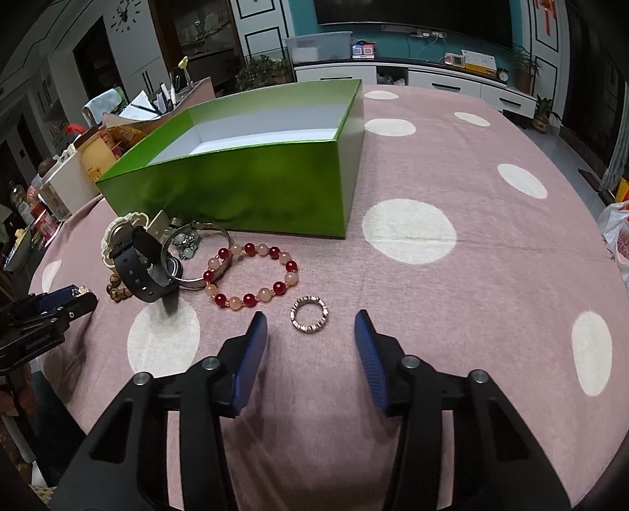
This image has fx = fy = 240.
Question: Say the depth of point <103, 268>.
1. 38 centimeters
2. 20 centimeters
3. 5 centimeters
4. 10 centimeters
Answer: 2

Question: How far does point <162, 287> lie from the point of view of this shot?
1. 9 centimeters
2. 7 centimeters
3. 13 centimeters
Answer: 3

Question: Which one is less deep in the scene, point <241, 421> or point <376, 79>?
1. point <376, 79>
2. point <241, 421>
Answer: 2

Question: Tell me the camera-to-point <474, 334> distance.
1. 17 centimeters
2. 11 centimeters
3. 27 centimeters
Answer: 2

